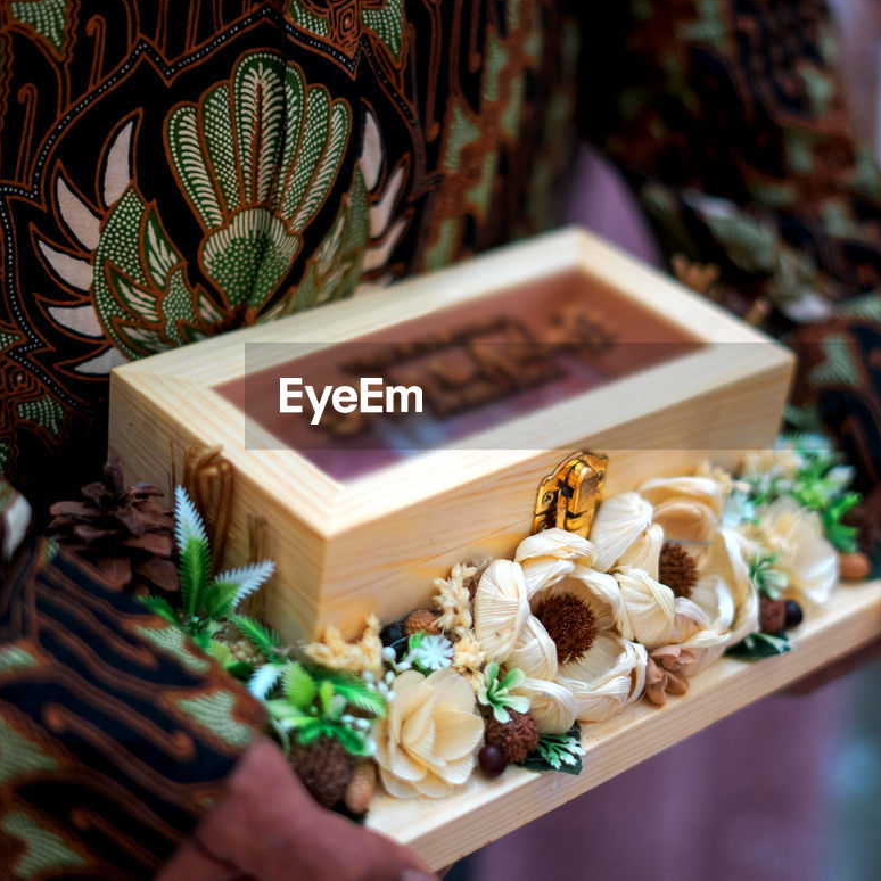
Q1. Please estimate the real-world length of the light wood box located at [464, 474], taking its longest visible dimension. No need to be exact. Spell it out.
A1. twenty-three centimetres

Q2. I need the actual distance from the wooden tray base located at [634, 735] to the light wood box located at [464, 474], not the on-screen one. No need to be exact. Spell it out.
A2. eleven centimetres

Q3. Checking: how far is the dried flower arrangement located at [534, 630] from the pine cone located at [121, 533]? No need to be exact. Spell it out.
A3. fourteen centimetres

Q4. What is the depth value of the pine cone located at [121, 533]? No need to be exact. Spell it out.
A4. fifty-seven centimetres

